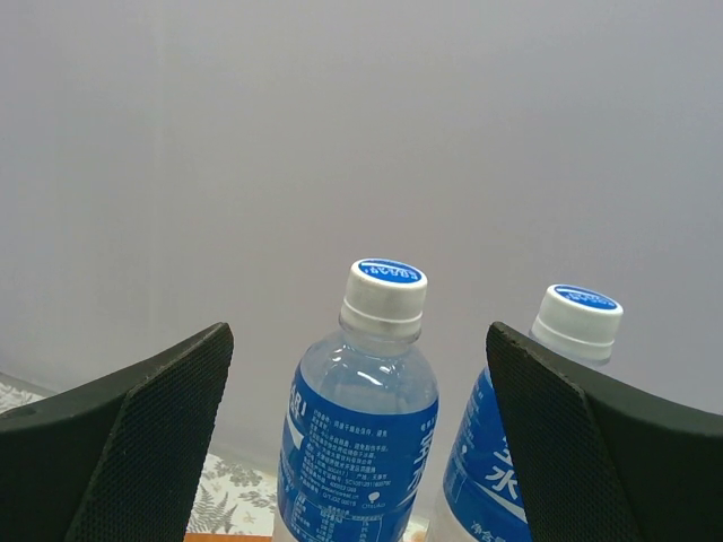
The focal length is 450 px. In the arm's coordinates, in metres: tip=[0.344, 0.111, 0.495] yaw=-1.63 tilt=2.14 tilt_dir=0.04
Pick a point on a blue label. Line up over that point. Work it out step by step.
Blue label: pixel (353, 465)
Where the gripper would land: (342, 427)
Gap right in the picture: about 0.005 m
Gap up in the picture: about -0.004 m
Picture right, in the arm's axes = (cos(yaw), sin(yaw)) = (cos(-1.63), sin(-1.63)) = (-0.059, -0.998)
Picture up, in the arm's axes = (-sin(yaw), cos(yaw)) = (0.998, -0.059)
Move = gap right * picture right + gap up * picture up = 0.005 * (-0.059, -0.998) + (-0.004) * (0.998, -0.059) = (-0.004, -0.005) m
Target = tip + move = (0.344, 0.111) + (-0.004, -0.005) = (0.340, 0.106) m
Distance to move = sqrt((-0.004)^2 + (-0.005)^2) = 0.006 m
Lined up before the move (within 0.02 m)? 0.006 < 0.02, so yes
